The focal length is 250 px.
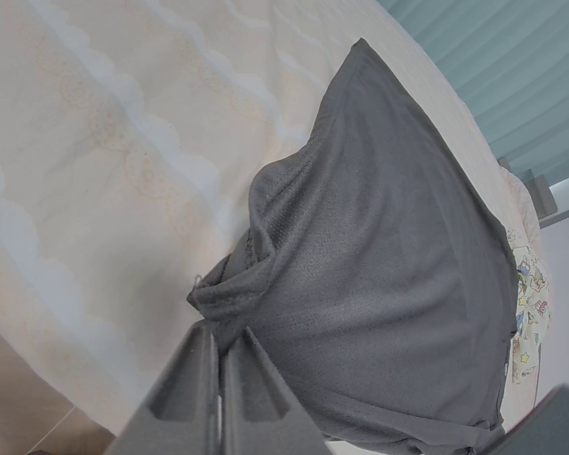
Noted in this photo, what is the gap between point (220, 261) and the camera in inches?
4.22

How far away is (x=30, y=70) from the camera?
65 millimetres

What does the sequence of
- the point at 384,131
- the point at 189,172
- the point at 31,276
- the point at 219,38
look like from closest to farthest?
the point at 31,276 → the point at 189,172 → the point at 219,38 → the point at 384,131

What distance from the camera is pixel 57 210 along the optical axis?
2.71 inches

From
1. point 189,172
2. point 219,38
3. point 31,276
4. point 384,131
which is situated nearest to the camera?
point 31,276

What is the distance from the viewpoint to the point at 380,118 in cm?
24.0

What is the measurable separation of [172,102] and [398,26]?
3.796 ft

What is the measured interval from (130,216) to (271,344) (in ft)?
0.269

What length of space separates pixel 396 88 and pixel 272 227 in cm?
31.5

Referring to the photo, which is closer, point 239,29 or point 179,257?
point 179,257

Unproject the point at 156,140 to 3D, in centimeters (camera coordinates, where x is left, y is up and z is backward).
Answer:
(5.9, 4.1, -10.1)

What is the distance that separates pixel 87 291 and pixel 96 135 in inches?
2.66

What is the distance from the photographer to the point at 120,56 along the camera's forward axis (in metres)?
0.098

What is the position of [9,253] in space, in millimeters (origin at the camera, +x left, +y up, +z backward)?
(97, -14, -55)

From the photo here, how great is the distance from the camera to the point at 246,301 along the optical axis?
9.7 centimetres

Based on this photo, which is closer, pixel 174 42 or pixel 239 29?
pixel 174 42

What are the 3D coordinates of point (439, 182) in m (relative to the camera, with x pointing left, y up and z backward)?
(-0.193, 0.049, -0.291)

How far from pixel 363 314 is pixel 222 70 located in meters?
0.175

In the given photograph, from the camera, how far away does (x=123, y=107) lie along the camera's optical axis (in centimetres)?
9.3

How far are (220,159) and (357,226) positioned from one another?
9.3cm

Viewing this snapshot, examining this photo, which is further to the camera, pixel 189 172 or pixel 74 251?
pixel 189 172

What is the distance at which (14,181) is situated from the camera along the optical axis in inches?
2.30

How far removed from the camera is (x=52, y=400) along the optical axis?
0.191 feet
